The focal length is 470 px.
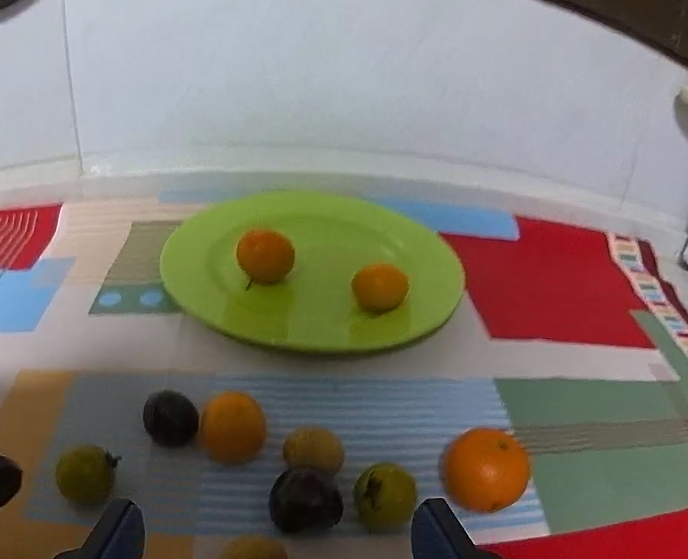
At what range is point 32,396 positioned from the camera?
0.719 ft

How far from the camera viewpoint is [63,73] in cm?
35.2

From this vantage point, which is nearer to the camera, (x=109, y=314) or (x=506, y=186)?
(x=109, y=314)

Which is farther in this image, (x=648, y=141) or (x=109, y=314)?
(x=648, y=141)

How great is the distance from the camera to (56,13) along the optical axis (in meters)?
0.319

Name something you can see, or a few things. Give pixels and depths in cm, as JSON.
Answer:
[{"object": "green plate", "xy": [415, 309], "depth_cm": 30.6}]

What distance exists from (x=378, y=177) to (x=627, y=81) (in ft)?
0.995

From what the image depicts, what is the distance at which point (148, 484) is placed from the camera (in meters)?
0.186

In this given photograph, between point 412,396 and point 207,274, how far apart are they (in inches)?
6.40

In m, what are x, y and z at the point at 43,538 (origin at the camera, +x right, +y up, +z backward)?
(-0.130, -0.108, -0.150)

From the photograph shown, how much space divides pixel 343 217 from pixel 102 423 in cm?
26.7

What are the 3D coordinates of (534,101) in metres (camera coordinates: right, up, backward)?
(0.191, 0.183, -0.421)

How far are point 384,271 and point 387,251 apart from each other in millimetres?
78

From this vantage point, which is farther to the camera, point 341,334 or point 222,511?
point 341,334

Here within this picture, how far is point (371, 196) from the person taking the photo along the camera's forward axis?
44.6 centimetres

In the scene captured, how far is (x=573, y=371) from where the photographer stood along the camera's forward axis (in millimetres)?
296

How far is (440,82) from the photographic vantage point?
407 mm

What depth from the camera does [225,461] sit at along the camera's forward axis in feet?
0.641
